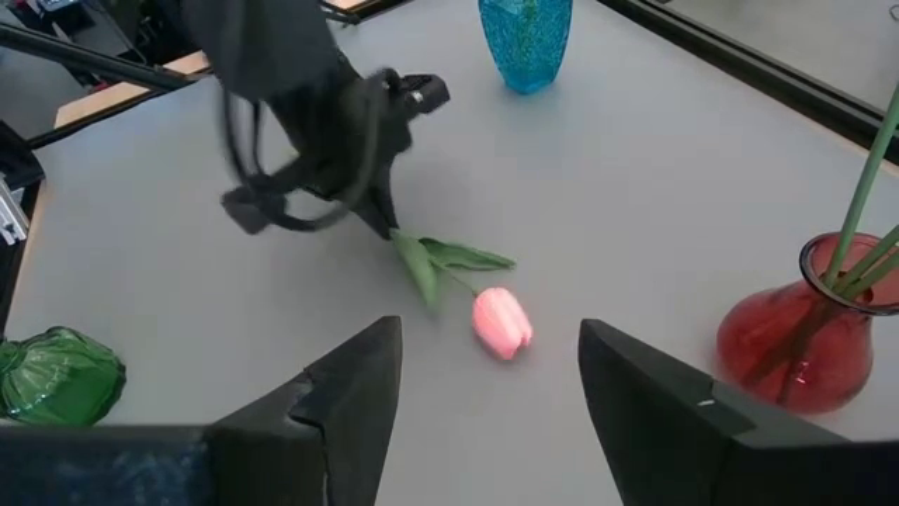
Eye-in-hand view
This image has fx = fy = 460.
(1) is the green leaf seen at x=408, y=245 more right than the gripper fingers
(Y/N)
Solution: N
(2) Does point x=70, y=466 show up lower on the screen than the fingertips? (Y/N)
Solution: Y
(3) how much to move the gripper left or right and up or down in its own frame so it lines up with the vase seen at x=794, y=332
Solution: 162 millimetres to the right, 60 millimetres down
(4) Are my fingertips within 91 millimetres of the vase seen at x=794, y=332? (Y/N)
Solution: N
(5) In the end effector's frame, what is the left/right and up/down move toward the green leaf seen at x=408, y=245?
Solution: 46 millimetres to the left, 65 millimetres down
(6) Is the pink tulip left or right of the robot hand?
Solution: Right
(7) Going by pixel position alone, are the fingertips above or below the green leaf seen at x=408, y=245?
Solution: Below
